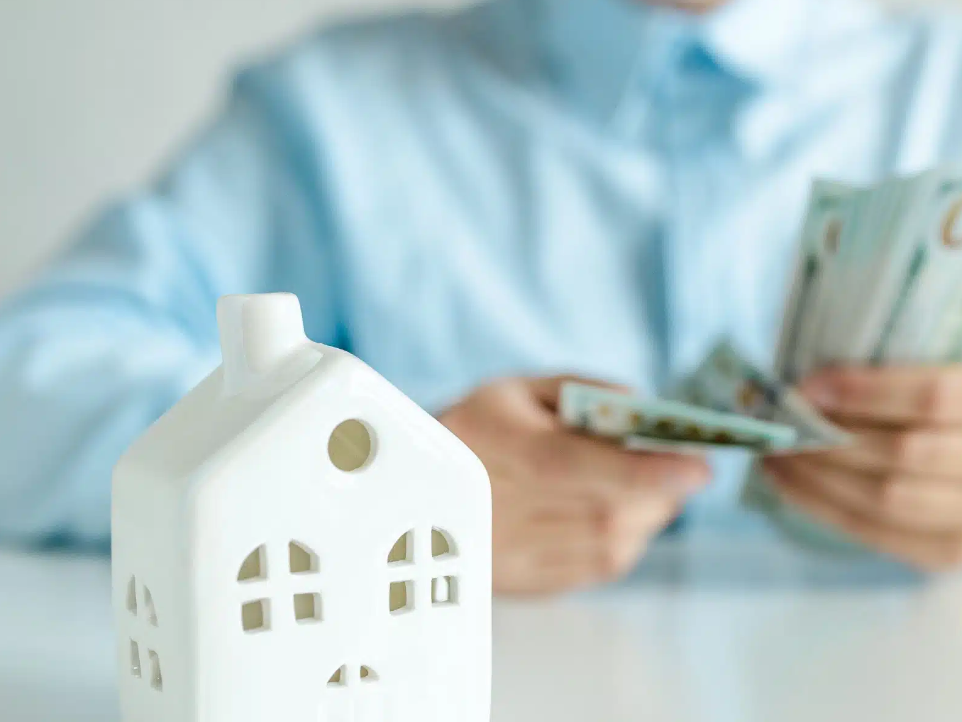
[request] At what distance from the camera does the shirt collar appear? Give it in centimeters. A rough figure will do. Number only.
[reply] 108
[request] the depth at the white ceramic house model? Give it in centimeters. A rough figure will do. Number only.
[reply] 60
